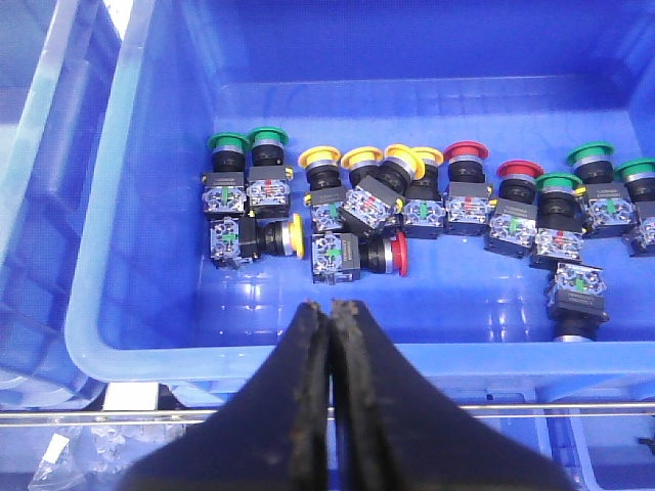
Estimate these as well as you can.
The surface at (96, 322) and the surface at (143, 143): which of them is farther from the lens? the surface at (143, 143)
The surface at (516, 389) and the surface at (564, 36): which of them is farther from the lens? the surface at (564, 36)
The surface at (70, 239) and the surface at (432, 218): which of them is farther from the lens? the surface at (432, 218)
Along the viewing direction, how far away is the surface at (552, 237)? around 15.7 in
